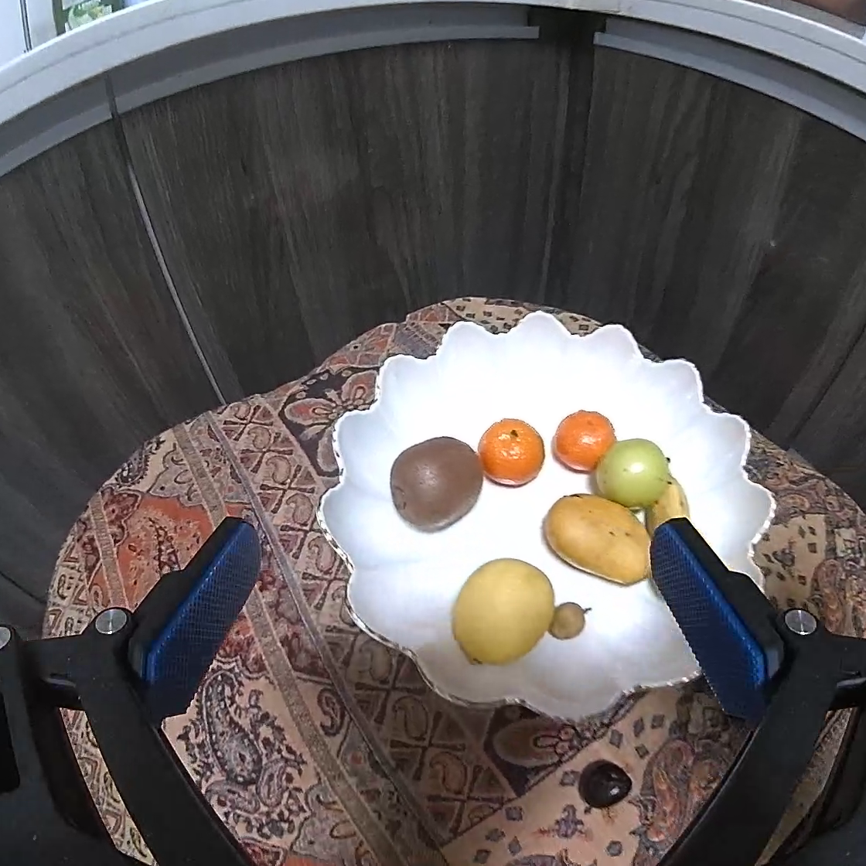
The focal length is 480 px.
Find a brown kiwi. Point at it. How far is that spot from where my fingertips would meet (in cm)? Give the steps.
Where the fingertips would meet: pixel (454, 509), depth ~ 13.1 cm
Brown kiwi: pixel (437, 476), depth ~ 28.7 cm
Forward = object depth - fingertip depth = 28.7 - 13.1 = 15.6 cm
Right of the fingertips ~ -1.1 cm
Down from the fingertips ~ 2.1 cm
Distance = sqrt(forward**2 + right**2 + down**2) = sqrt(15.6**2 + (-1.1)**2 + 2.1**2) = 15.8 cm
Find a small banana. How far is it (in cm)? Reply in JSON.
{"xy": [669, 504], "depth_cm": 29.1}
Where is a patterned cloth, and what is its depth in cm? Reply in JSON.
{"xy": [316, 741], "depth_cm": 21.3}
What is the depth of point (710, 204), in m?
0.377
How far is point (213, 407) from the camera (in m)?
0.447
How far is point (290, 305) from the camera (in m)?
0.436
